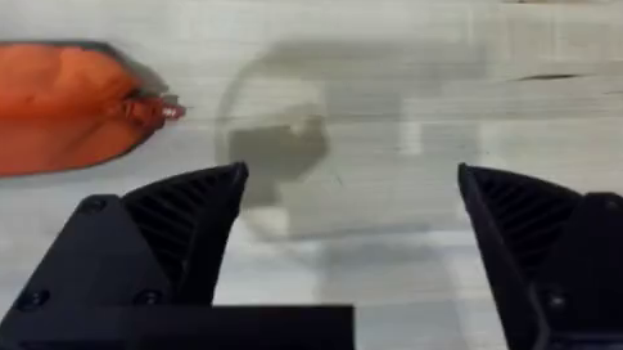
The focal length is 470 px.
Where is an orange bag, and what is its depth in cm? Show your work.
Location: (43, 108)
Endpoints: (54, 44), (57, 170)
Apparent size = √((57 − 54)² + (170 − 44)²) = 126 px
True size ≈ 8.1 cm
Depth = focal length × true size / apparent size = 470 × 8.1 / 126 = 30.2 cm
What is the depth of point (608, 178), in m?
0.40
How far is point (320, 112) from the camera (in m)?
0.35
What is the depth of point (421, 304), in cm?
38.0
